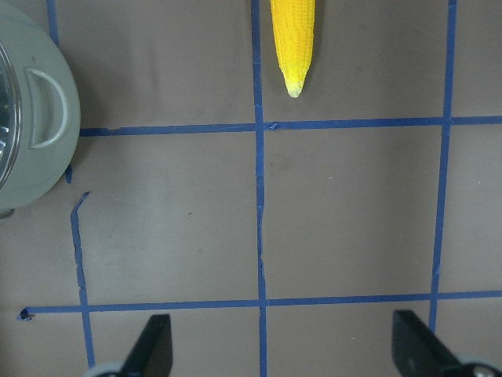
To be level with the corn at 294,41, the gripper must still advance 25.9 centimeters.
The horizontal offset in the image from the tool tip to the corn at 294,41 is 3.1 centimeters right.
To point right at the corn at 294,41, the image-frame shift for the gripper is up.
